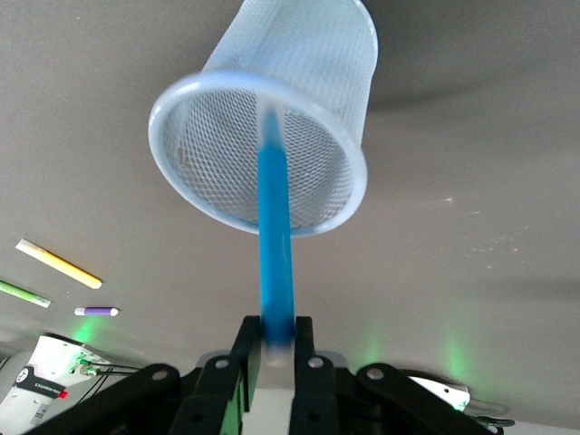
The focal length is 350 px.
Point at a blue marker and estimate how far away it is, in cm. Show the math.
Location: (275, 245)
Edges: (268, 110), (279, 362)
Apparent size = √((279 - 268)² + (362 - 110)²) = 252 px
True size ≈ 9.7 cm
Distance from the camera = focal length · true size / apparent size = 350 · 9.7 / 252 = 13.5 cm
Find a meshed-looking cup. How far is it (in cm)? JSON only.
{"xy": [222, 149], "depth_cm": 17.6}
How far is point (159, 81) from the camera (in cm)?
23.9
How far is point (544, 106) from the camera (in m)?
0.20
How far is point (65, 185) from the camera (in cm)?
36.9
